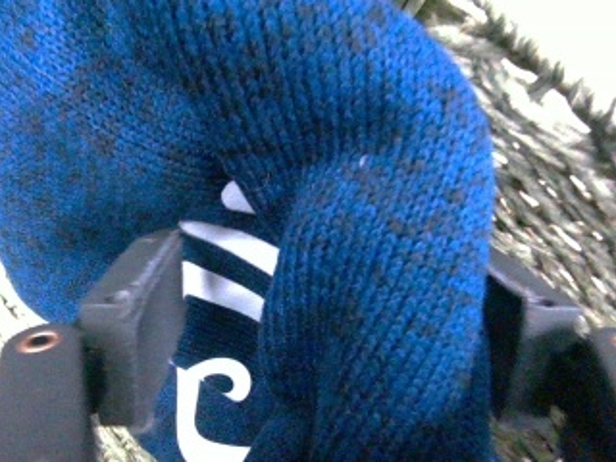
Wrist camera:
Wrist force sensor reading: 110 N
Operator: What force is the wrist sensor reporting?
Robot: 110 N
Operator: dist the spot at (376,72) to the blue knit at (266,145) in inches? No need to be exact. Leave out the unit.
Robot: 1
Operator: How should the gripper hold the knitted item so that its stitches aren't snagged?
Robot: Gently, without pulling or twisting.
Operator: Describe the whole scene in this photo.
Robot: A close-up shows a blue knitted item with darker flecks, bunched up between dark gripper fingers. Dark navy fabric with white stripes and a white curved marking shows beneath its folds. A grey and white textured, woven-looking surface is in the background.
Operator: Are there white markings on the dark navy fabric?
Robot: Yes, there are.
